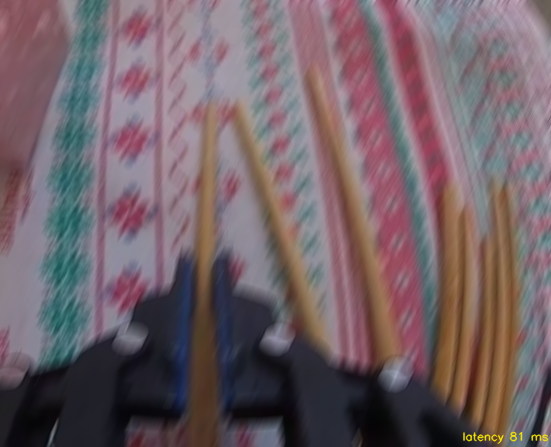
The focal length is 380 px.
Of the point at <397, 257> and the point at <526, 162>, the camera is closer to the point at <397, 257>.
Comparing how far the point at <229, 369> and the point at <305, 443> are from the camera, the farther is the point at <229, 369>.
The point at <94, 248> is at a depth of 0.11 m.
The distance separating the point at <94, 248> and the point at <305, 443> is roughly 0.09 m.
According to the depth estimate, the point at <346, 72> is 0.14 m from the camera.
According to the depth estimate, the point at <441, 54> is 0.15 m from the camera.
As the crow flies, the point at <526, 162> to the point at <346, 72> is 0.10 m.
